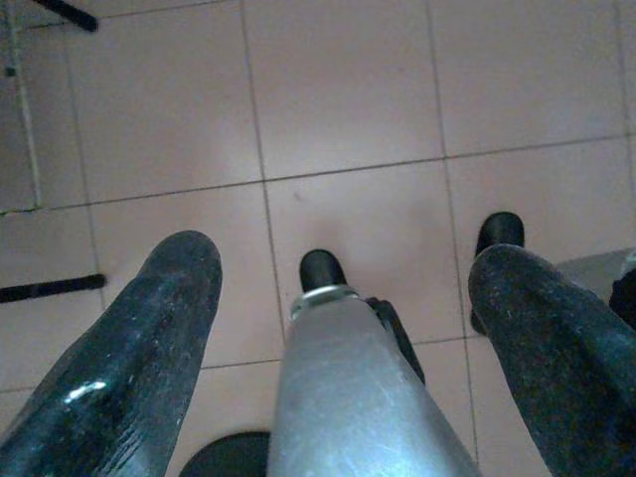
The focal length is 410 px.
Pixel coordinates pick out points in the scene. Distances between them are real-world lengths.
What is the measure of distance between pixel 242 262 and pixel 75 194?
0.978 feet

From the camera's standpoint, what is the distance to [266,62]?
650 millimetres

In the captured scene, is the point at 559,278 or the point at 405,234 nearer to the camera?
the point at 559,278

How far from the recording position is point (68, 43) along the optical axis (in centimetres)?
64.3

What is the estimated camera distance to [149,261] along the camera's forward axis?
84 millimetres

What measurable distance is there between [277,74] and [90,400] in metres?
0.663

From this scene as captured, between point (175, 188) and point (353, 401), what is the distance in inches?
23.20

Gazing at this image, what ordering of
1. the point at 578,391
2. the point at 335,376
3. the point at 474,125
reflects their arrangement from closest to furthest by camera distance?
the point at 578,391
the point at 335,376
the point at 474,125

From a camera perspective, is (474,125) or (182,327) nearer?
(182,327)

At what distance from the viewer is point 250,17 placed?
2.111 ft

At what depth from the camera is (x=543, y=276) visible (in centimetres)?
8.1

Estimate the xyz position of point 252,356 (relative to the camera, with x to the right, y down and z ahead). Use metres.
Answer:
(-0.116, 0.199, 0.678)

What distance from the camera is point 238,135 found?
0.658 m

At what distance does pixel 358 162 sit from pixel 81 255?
1.589 ft

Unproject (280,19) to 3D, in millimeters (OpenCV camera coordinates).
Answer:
(-66, -348, 643)

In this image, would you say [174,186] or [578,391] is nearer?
[578,391]

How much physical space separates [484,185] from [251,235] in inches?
15.24

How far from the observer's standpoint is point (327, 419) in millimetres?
147

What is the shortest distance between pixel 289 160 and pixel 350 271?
0.207m

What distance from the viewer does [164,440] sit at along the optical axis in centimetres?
7.0

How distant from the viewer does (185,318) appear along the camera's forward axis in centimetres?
7.5

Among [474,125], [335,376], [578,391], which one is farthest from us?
[474,125]

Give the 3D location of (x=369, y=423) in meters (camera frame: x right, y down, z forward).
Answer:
(0.016, 0.065, 0.141)
